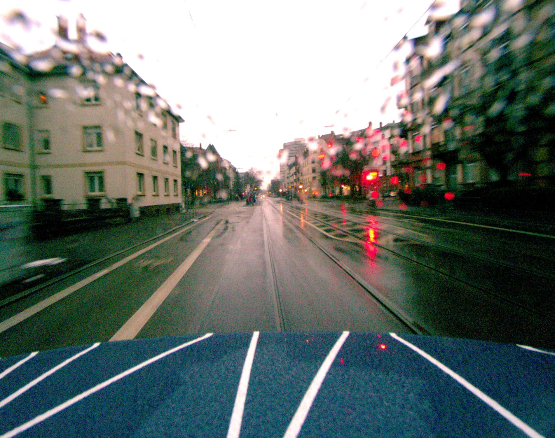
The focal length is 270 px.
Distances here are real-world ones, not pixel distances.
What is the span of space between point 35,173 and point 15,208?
2645 millimetres

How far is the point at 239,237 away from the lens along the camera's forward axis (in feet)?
34.8

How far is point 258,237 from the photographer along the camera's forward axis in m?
10.7

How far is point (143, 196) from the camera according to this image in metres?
18.8

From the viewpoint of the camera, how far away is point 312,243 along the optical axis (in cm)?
869

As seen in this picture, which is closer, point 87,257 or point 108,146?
point 87,257

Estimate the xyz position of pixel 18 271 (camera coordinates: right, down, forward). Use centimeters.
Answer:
(-509, 104, 491)

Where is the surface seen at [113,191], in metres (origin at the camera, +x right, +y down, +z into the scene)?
(-10.76, -1.80, 16.47)

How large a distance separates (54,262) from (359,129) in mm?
48427

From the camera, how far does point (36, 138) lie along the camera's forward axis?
15849 millimetres

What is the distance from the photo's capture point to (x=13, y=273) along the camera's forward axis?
4.96 m

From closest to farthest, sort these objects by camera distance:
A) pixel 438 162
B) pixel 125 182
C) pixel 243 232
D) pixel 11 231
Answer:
1. pixel 11 231
2. pixel 243 232
3. pixel 125 182
4. pixel 438 162

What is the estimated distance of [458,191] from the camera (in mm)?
18234

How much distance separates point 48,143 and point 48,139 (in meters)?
0.54

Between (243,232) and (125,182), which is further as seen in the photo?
(125,182)

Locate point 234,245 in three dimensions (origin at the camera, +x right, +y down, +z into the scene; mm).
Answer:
(-1504, 890, 9019)

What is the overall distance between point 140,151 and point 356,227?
53.3 feet

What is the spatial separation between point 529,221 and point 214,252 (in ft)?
37.7

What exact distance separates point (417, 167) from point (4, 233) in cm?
3369

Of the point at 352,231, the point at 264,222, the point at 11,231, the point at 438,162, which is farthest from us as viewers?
the point at 438,162

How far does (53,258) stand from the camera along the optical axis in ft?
24.8

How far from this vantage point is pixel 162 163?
2265 centimetres

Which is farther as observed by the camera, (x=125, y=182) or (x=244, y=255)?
(x=125, y=182)
